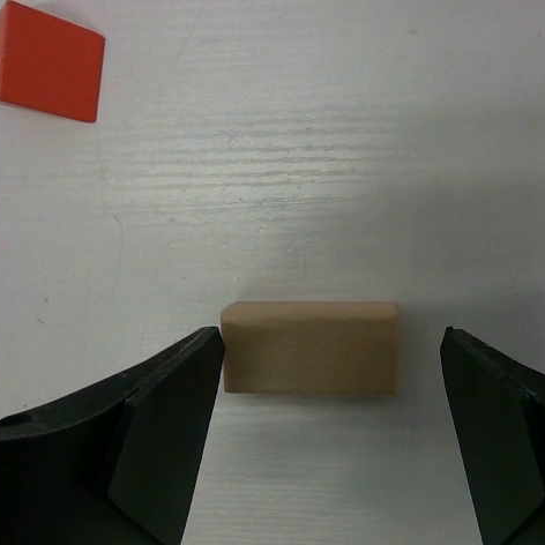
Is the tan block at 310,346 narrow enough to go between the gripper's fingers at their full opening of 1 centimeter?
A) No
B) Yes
A
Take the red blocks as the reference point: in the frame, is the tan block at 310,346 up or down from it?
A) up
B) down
B
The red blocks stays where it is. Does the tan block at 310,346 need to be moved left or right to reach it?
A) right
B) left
B
